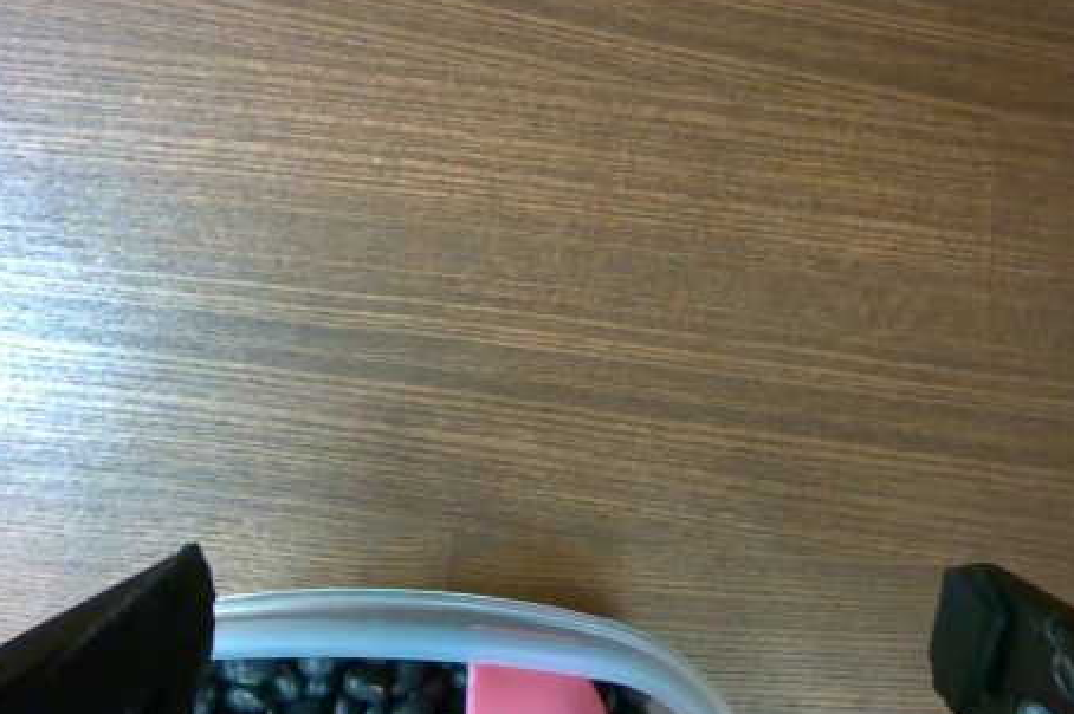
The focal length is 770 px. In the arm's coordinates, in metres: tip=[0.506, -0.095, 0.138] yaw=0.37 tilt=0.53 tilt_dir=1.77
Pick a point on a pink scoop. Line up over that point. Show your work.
Pink scoop: pixel (533, 708)
Where the gripper would land: (541, 471)
Gap right in the image: about -0.004 m
Gap up in the image: about -0.047 m
Image right, in the arm's axes = (cos(yaw), sin(yaw)) = (cos(0.37), sin(0.37)) = (0.932, 0.362)
Image up, in the arm's axes = (-sin(yaw), cos(yaw)) = (-0.362, 0.932)
Move = gap right * image right + gap up * image up = -0.004 * (0.932, 0.362) + (-0.047) * (-0.362, 0.932) = (0.013, -0.045) m
New position = tip + move = (0.506, -0.095) + (0.013, -0.045) = (0.519, -0.140) m
Distance to move = sqrt(0.013^2 + (-0.045)^2) = 0.047 m
Lined up already (within 0.02 m)? 0.047 >= 0.02, so no
